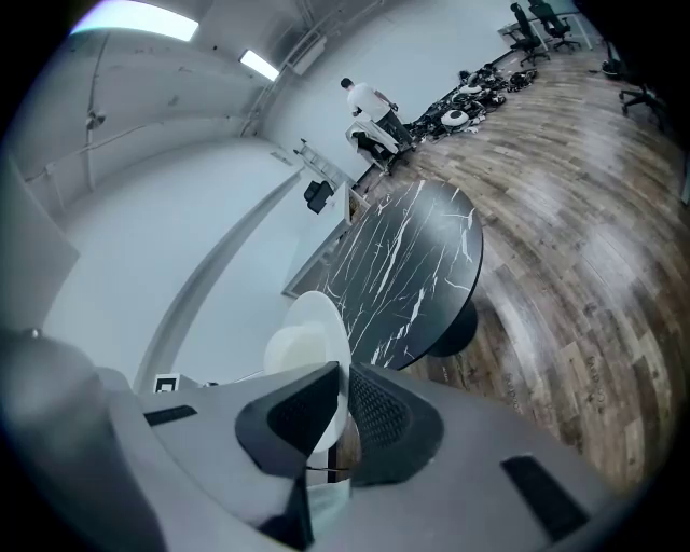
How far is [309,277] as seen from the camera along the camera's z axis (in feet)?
6.225

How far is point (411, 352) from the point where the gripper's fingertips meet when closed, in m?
0.258

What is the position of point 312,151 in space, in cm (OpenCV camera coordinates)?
(-86.1, -321.9, 343.8)

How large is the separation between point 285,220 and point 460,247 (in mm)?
2305

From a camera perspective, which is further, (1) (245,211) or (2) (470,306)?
(1) (245,211)

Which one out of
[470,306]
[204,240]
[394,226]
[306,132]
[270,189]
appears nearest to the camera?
[394,226]

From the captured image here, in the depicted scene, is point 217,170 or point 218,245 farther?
point 217,170

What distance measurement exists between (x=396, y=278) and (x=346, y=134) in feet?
9.048

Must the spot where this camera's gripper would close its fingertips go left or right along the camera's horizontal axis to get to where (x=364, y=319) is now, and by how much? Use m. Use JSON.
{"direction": "right", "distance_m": 0.061}

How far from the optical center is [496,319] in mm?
671

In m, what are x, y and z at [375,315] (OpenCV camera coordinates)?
(0.080, 0.099, 0.435)

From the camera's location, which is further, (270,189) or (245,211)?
(270,189)

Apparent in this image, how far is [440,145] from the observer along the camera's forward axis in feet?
5.816

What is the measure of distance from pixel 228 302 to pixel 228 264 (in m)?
0.377

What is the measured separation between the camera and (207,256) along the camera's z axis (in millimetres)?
1096

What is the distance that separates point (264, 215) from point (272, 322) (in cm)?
145.4

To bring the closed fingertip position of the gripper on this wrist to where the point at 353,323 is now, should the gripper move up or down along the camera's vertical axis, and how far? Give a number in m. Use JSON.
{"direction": "down", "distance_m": 0.087}

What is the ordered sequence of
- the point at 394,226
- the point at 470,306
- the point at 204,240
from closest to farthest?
the point at 394,226
the point at 470,306
the point at 204,240

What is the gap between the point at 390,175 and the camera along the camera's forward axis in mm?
2654

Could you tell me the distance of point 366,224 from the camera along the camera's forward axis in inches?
29.96

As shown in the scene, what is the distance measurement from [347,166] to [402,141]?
1.760 metres

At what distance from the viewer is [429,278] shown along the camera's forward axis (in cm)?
34.8

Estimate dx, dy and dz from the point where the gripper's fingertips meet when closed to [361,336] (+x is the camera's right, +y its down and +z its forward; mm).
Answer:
(50, 108, 333)

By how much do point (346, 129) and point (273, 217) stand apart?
9.993ft

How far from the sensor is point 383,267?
1.651 ft

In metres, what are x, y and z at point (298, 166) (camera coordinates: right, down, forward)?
(-1.153, -2.696, 3.356)

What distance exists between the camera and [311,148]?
3373mm
